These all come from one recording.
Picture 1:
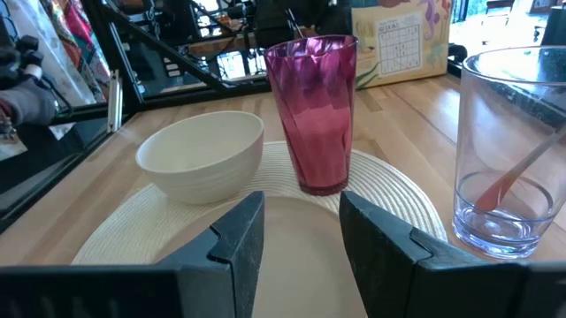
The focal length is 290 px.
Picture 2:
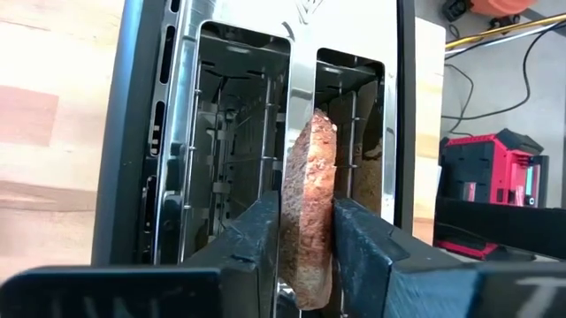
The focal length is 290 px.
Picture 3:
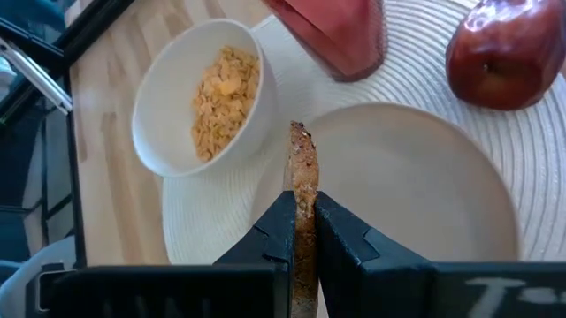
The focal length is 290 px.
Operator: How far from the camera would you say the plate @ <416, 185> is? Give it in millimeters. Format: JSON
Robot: {"result_mm": 212}
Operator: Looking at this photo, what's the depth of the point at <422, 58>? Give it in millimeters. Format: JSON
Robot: {"result_mm": 238}
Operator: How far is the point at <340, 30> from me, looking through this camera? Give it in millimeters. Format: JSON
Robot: {"result_mm": 195}
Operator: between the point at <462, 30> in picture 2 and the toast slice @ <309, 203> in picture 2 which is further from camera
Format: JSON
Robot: {"result": "point at <462, 30> in picture 2"}
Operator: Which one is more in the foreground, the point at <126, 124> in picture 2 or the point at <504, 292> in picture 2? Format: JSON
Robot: {"result": "point at <504, 292> in picture 2"}
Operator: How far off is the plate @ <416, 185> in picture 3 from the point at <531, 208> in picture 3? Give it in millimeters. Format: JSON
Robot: {"result_mm": 68}
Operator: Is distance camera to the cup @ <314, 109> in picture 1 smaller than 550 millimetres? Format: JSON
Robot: {"result": true}
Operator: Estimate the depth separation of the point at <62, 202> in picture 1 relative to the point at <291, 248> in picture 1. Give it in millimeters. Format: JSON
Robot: {"result_mm": 136}
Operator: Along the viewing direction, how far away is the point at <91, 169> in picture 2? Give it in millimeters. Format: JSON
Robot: {"result_mm": 247}
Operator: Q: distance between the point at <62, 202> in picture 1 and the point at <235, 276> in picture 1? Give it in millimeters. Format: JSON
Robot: {"result_mm": 457}
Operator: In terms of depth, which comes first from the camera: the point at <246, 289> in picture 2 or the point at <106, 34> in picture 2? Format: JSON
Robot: {"result": "point at <246, 289> in picture 2"}
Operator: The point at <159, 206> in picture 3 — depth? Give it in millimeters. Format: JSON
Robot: {"result_mm": 334}
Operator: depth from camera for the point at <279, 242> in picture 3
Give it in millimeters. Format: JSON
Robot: {"result_mm": 67}
